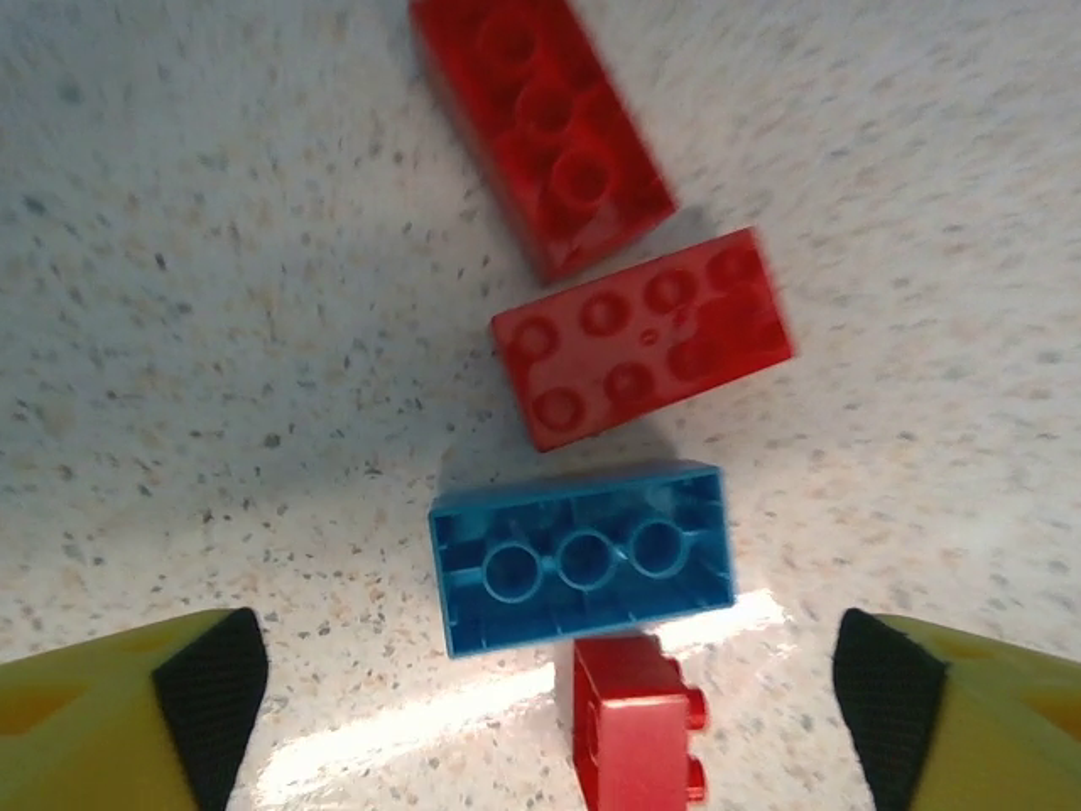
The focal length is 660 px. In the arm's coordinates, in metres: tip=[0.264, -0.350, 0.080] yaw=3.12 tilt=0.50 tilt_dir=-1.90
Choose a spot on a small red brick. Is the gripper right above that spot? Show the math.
Small red brick: pixel (634, 742)
Where the gripper would land: (515, 565)
Error right in the picture ≈ 0.024 m
Error up in the picture ≈ -0.034 m
Picture right, in the arm's axes = (cos(yaw), sin(yaw)) = (cos(3.12), sin(3.12)) = (-1.000, 0.022)
Picture up, in the arm's axes = (-sin(yaw), cos(yaw)) = (-0.022, -1.000)
Move = error right · picture right + error up · picture up = 0.024 · (-1.000, 0.022) + (-0.034) · (-0.022, -1.000) = (-0.023, 0.035) m
New position = tip + move = (0.264, -0.350) + (-0.023, 0.035) = (0.241, -0.315) m
Distance to move = √((-0.023)² + 0.035²) = 0.042 m
Lined up (within 0.02 m)? 0.042 ≥ 0.02, so no
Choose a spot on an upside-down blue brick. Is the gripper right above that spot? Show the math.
Upside-down blue brick: pixel (581, 560)
Where the gripper would land: (515, 565)
Error right in the picture ≈ 0.015 m
Error up in the picture ≈ 0.000 m
Picture right, in the arm's axes = (cos(yaw), sin(yaw)) = (cos(3.12), sin(3.12)) = (-1.000, 0.022)
Picture up, in the arm's axes = (-sin(yaw), cos(yaw)) = (-0.022, -1.000)
Move = error right · picture right + error up · picture up = 0.015 · (-1.000, 0.022) + 0.000 · (-0.022, -1.000) = (-0.015, 0.000) m
New position = tip + move = (0.264, -0.350) + (-0.015, 0.000) = (0.249, -0.350) m
Distance to move = √((-0.015)² + 0.000²) = 0.015 m
Lined up (within 0.02 m)? 0.015 < 0.02, so yes
